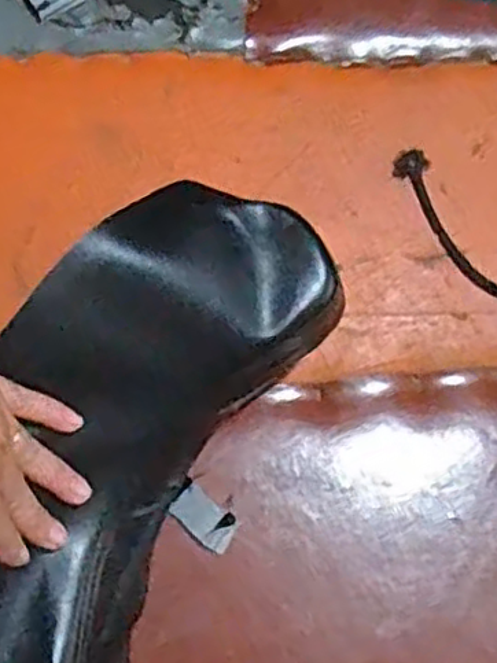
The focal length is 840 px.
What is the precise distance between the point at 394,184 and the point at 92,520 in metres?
0.332

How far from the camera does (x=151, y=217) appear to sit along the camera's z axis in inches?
19.16

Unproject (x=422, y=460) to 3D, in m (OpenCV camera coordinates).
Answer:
(0.119, 0.089, 0.594)

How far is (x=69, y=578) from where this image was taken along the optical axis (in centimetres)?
48.5

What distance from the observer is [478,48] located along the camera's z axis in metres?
0.678

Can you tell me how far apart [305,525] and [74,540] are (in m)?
0.167

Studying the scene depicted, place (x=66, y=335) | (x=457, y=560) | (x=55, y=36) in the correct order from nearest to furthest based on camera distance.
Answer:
(x=66, y=335)
(x=457, y=560)
(x=55, y=36)

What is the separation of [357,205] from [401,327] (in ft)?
0.317

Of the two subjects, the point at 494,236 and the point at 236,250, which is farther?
the point at 494,236

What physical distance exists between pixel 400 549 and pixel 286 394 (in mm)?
127

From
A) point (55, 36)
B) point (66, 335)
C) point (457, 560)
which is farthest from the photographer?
point (55, 36)

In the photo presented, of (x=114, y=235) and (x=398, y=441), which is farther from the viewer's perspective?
(x=398, y=441)

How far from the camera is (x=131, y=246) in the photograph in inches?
18.51

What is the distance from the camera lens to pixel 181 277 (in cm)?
48.1

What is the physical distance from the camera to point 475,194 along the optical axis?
2.099 feet

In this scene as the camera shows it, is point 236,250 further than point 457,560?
No

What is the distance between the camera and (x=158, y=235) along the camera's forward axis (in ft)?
1.590

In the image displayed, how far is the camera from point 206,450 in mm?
583

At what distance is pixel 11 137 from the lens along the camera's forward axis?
2.054 feet

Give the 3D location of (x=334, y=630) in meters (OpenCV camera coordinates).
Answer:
(0.055, 0.196, 0.566)

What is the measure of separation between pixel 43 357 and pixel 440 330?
0.296 metres

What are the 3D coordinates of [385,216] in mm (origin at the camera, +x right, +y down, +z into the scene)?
(101, -86, 631)

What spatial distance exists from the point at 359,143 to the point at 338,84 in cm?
5.9
